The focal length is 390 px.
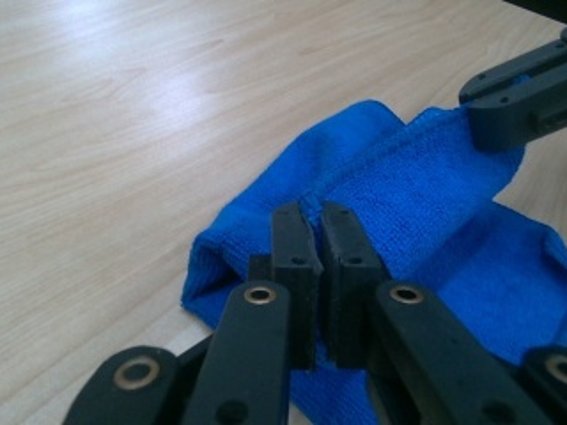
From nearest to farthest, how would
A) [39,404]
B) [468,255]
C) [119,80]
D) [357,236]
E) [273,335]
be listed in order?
[273,335], [357,236], [39,404], [468,255], [119,80]

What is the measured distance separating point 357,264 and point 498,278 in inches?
5.04

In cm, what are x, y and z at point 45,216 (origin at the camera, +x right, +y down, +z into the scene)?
(-11.4, 0.2, 17.9)

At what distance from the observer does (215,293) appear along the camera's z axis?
15.7 cm

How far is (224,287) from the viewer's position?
6.29 inches

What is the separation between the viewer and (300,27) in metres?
0.337

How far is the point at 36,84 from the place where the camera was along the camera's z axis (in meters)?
0.244

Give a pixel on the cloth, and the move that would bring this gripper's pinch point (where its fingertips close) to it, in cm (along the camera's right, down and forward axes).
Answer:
(417, 213), offset (3.8, -0.7, 1.5)

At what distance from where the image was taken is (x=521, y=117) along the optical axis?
0.142 metres

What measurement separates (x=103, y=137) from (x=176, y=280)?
0.107 m

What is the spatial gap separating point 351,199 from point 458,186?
46 millimetres

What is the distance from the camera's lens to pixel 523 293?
172 millimetres

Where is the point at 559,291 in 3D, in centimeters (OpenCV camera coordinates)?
(12.2, 3.5, 17.4)

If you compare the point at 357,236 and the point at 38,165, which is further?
the point at 38,165

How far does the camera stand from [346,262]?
78 millimetres

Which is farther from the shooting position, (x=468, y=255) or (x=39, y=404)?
(x=468, y=255)

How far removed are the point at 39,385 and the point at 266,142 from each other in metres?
0.163

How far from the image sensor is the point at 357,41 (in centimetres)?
33.1
